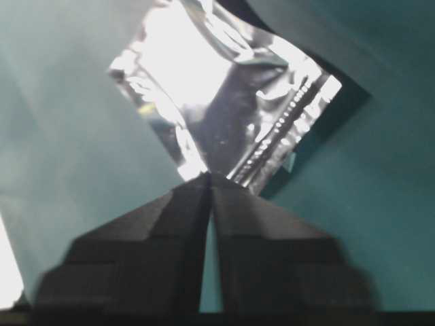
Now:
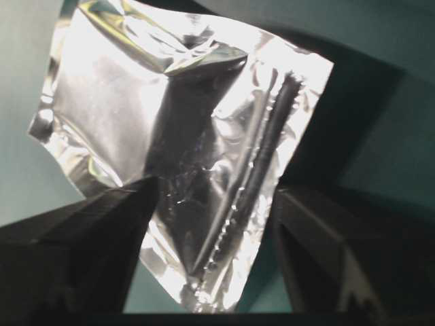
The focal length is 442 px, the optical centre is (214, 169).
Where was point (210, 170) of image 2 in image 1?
[248, 126]
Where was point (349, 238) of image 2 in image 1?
on the gripper
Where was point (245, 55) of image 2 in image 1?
[287, 63]
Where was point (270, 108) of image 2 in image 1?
[297, 100]
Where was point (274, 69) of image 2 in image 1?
[304, 77]
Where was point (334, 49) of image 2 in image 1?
[339, 74]
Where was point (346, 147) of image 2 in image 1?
[332, 127]
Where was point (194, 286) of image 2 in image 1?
hidden
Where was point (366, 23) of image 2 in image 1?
[358, 65]
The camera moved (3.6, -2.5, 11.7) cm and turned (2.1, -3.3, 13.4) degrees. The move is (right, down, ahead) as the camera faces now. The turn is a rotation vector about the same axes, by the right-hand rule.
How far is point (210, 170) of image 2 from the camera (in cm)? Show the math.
In image 1: (248, 126)
Lens distortion: small
Without the rotation = (248, 126) rotated by (-2.1, 3.3, -13.4) degrees = (264, 132)
Parallax in x = 264 − 210 = 54 px
Pixels from centre = 264 − 214 = 50 px
Depth = (focal length × move right − pixels from centre × move ahead) / parallax = (442 × 3.6 − 50 × 11.7) / 54 = (1591.2 − 585) / 54 = 1006.2 / 54 = 18.6 cm
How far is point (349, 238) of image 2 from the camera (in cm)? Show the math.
In image 1: it moves with the camera, so can't triangulate
Depth by eye ≈ 10.0 cm
